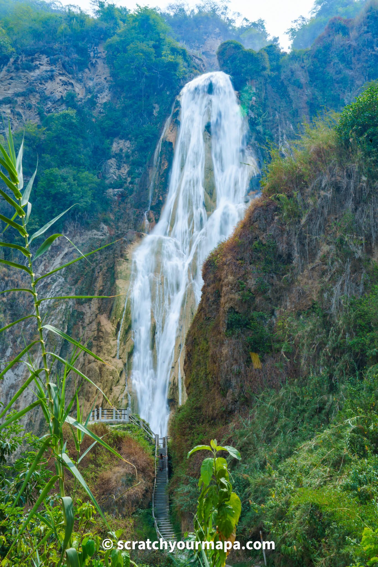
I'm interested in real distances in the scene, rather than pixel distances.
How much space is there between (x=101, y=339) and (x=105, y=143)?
19973 mm

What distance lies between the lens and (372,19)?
3703cm

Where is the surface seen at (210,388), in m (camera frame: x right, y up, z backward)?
(0.73, -3.53, -14.84)

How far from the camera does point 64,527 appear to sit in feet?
7.25

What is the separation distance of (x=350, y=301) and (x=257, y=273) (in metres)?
3.77

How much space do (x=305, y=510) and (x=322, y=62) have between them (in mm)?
40438

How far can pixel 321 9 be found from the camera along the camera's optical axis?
196 ft

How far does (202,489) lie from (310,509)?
510 centimetres

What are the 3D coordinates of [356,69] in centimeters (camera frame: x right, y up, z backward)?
(1421, 1818, -3744)

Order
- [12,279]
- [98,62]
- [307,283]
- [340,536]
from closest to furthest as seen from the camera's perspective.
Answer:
1. [340,536]
2. [307,283]
3. [12,279]
4. [98,62]

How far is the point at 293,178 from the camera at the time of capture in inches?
607

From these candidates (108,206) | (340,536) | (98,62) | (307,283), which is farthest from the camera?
(98,62)

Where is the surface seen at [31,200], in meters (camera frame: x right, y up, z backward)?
(-11.81, 6.20, -33.09)

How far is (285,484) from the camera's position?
7.61 m

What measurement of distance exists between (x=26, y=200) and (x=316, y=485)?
21.4ft

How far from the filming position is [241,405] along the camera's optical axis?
13.1 meters

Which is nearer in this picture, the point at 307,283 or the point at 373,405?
the point at 373,405

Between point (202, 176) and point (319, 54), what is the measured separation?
17.6m

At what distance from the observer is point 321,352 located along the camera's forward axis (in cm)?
1132

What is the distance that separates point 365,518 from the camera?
5.56 metres

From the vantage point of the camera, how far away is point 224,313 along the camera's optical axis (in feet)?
48.4

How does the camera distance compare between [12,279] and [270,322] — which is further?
[12,279]

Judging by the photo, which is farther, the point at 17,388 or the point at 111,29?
the point at 111,29
